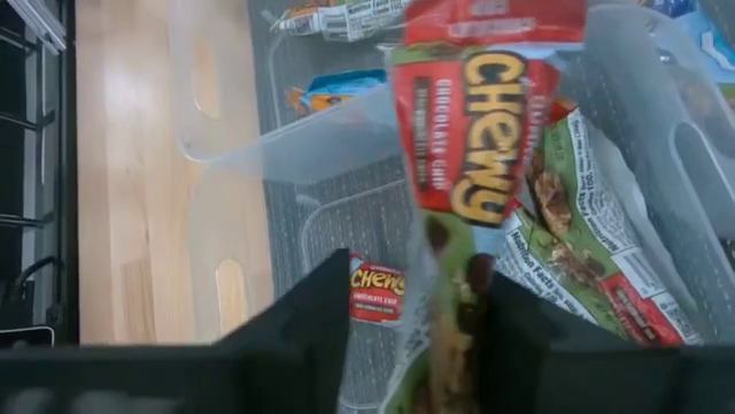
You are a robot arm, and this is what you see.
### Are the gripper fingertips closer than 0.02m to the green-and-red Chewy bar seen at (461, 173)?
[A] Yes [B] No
B

